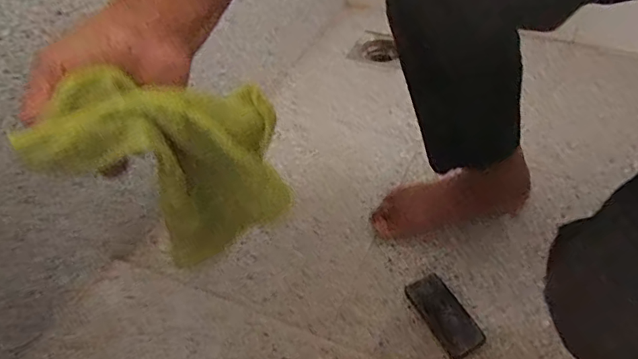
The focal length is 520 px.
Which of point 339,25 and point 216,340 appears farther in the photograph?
point 339,25

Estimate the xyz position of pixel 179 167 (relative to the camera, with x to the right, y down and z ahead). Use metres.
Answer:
(-0.099, -0.009, 0.379)

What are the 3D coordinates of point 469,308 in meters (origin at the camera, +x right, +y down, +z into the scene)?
(0.186, 0.159, 0.622)

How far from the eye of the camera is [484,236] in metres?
0.702

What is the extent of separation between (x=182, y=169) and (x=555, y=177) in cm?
60.2

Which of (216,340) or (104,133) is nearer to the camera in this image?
(104,133)

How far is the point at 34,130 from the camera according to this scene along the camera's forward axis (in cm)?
32.9

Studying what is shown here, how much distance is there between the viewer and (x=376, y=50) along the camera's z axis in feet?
3.483

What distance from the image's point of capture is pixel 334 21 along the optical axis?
3.607ft

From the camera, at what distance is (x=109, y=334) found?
60.9 cm

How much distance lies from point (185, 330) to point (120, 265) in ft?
0.444

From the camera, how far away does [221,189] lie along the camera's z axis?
1.359ft

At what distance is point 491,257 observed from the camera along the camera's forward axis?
26.76 inches

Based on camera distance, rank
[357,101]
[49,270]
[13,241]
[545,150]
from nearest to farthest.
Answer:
[13,241]
[49,270]
[545,150]
[357,101]

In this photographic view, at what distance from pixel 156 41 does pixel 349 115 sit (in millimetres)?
588

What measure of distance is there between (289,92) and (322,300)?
453mm

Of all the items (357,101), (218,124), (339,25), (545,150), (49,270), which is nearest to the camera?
(218,124)

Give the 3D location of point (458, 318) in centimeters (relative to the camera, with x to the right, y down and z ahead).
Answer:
(16.7, 16.7, 60.7)

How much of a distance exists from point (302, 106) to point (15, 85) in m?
0.518

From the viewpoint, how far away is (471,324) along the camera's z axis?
60.4 cm

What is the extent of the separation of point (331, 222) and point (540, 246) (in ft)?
0.947

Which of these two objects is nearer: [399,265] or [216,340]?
[216,340]

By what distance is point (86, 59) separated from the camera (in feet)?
1.114
